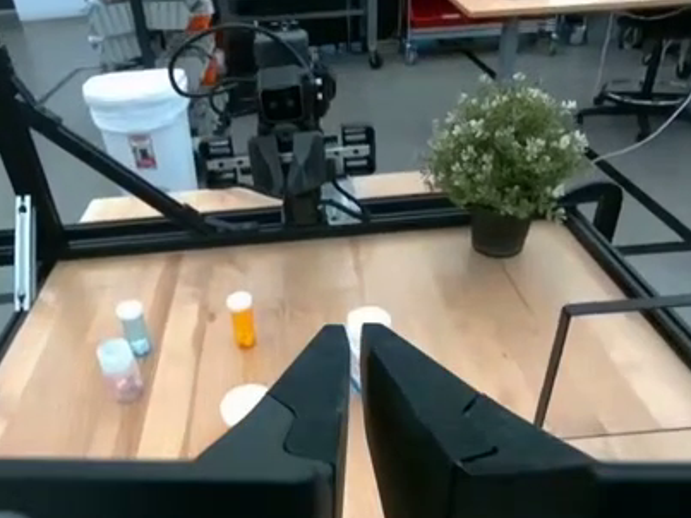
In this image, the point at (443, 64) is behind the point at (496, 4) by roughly 1.83 m.
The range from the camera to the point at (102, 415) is 0.53 m.
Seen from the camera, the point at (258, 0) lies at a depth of 4.15 m.
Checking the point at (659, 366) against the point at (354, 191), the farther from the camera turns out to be the point at (354, 191).
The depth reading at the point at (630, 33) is 3.01 m.
